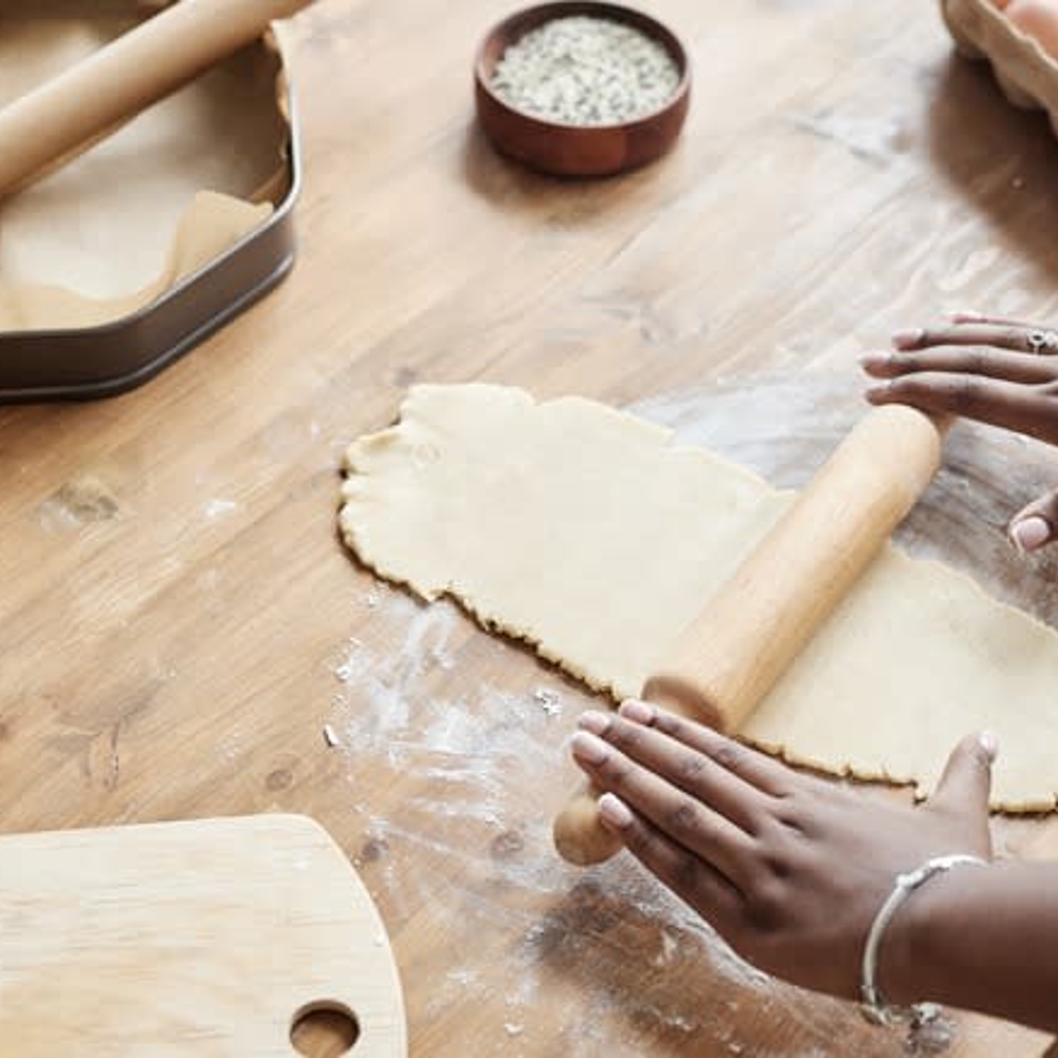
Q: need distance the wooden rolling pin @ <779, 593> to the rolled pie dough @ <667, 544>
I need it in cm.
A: 7.7
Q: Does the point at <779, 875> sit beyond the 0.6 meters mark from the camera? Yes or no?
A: yes
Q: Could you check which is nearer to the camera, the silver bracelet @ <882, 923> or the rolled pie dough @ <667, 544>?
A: silver bracelet
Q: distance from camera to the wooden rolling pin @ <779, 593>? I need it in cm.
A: 106.5
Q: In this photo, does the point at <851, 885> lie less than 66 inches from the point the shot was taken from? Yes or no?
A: yes
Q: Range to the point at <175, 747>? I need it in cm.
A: 105.6
